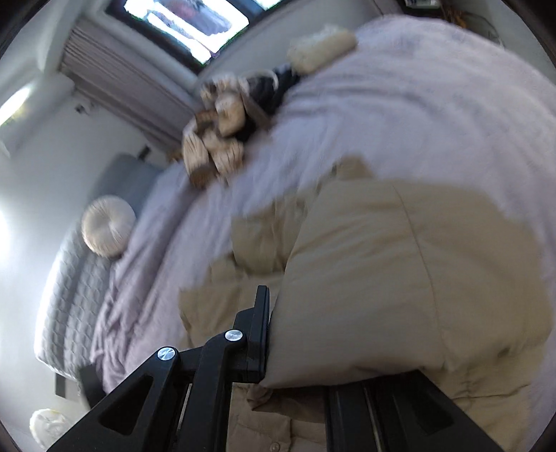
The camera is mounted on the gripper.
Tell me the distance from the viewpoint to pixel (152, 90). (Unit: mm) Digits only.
1315
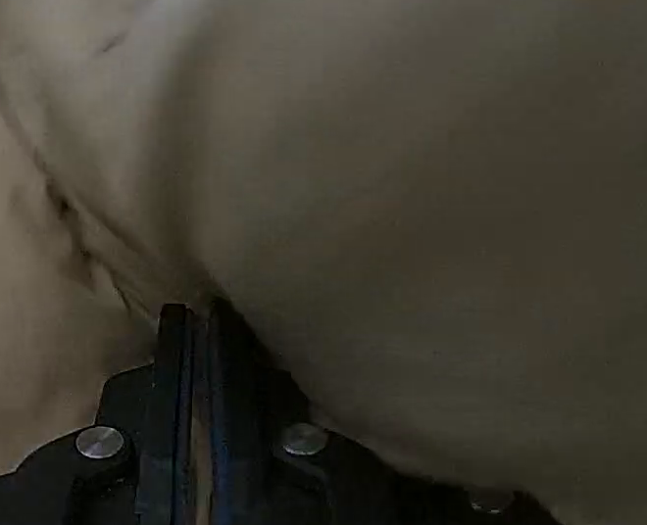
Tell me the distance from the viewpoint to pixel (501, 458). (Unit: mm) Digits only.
76
